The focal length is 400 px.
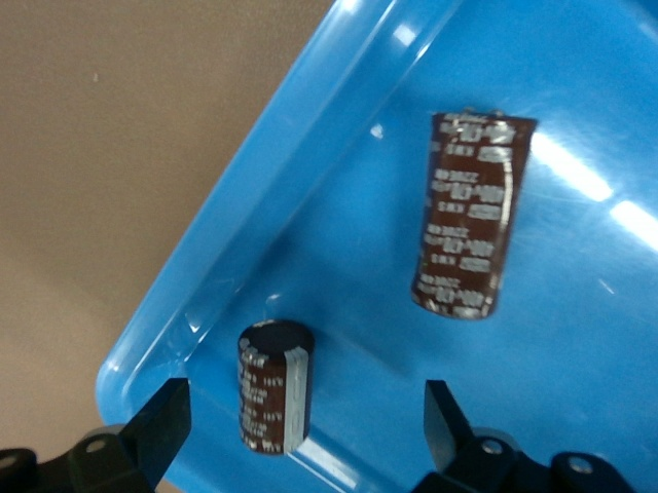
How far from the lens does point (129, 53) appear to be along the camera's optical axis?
0.141 meters

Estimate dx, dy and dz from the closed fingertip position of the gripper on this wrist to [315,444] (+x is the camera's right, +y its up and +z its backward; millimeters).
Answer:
(2, -29, -23)

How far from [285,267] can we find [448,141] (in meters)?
0.079

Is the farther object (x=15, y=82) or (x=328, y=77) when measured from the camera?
(x=15, y=82)

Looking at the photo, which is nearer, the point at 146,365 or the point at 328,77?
the point at 328,77

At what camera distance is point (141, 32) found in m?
0.138

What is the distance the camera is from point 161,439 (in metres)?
0.127

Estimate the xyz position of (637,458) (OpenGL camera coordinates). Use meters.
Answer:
(0.126, -0.086, -0.163)

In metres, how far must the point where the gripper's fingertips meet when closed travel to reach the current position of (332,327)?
0.033

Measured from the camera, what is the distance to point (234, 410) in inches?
7.21

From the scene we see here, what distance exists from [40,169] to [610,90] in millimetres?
210

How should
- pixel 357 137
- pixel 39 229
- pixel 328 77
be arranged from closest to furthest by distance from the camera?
pixel 328 77, pixel 357 137, pixel 39 229

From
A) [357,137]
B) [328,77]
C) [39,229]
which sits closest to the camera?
[328,77]

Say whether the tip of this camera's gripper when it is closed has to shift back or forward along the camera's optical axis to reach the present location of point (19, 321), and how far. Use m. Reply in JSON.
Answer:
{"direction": "forward", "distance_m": 0.030}

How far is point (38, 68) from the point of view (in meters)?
0.148

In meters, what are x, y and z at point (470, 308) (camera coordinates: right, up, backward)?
(0.043, -0.018, -0.123)

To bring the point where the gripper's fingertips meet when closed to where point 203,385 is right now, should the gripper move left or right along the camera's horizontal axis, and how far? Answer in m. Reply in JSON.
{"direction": "left", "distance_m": 0.049}

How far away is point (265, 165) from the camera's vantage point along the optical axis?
115 millimetres

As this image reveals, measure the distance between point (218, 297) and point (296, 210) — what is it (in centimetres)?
4.9

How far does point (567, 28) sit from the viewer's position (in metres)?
0.116

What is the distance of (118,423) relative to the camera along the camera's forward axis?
0.155 m

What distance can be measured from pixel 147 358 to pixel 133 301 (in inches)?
1.52

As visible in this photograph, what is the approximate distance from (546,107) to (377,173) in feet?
0.185

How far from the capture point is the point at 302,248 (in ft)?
0.502

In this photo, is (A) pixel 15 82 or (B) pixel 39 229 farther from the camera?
(B) pixel 39 229

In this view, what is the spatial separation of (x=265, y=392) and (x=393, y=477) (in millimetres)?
88

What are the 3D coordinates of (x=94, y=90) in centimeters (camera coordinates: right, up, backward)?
(-8.9, 6.0, -14.8)
